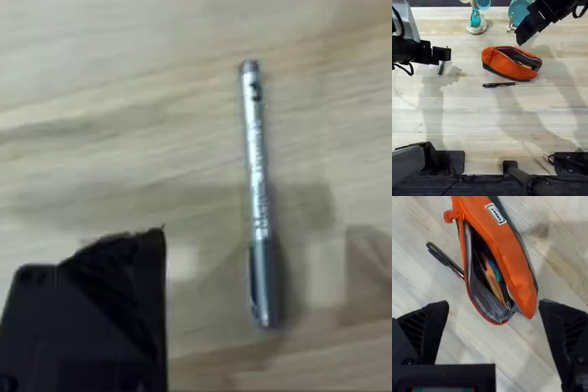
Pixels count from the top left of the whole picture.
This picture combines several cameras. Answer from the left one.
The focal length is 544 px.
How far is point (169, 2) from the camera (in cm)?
30.8
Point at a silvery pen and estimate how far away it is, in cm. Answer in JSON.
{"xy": [258, 198], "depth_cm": 28.7}
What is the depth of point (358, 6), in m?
0.307
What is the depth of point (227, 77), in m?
0.303
